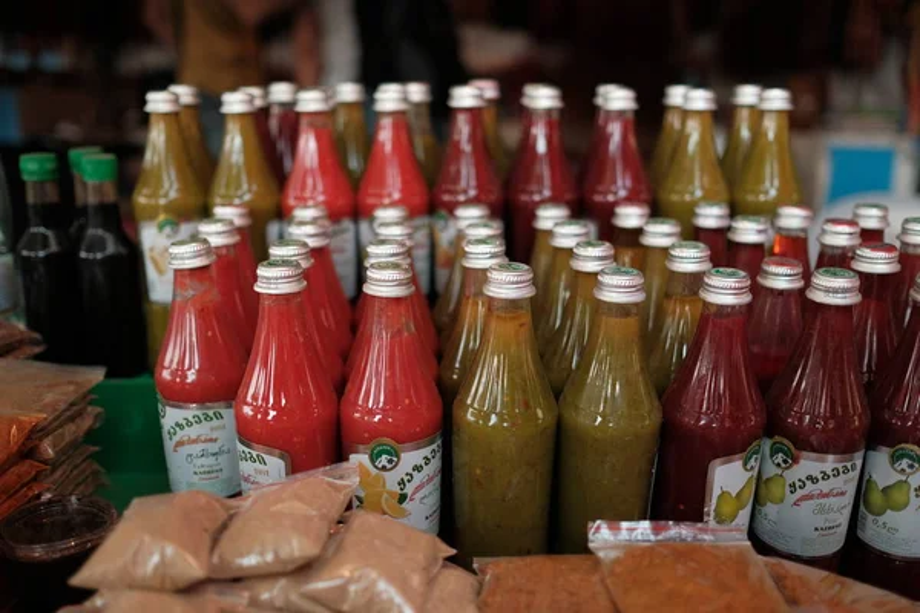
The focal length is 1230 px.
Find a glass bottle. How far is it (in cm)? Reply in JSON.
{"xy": [505, 431], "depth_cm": 95.7}
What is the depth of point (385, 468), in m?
0.959
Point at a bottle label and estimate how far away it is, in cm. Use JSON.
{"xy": [804, 498], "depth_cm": 97.6}
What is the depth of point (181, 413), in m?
1.016
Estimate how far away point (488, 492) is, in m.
0.986
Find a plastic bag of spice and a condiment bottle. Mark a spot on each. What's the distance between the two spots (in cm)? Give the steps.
Plastic bag of spice: at (157, 544), depth ≈ 81.4 cm
Condiment bottle: at (813, 434), depth ≈ 96.1 cm
Gap across the image ≈ 47.9 cm
Depth gap = 96.1 - 81.4 = 14.7 cm
Straight-line distance = √(gap across the image² + depth gap²) = √(47.9² + 14.7²) = 50.1 cm
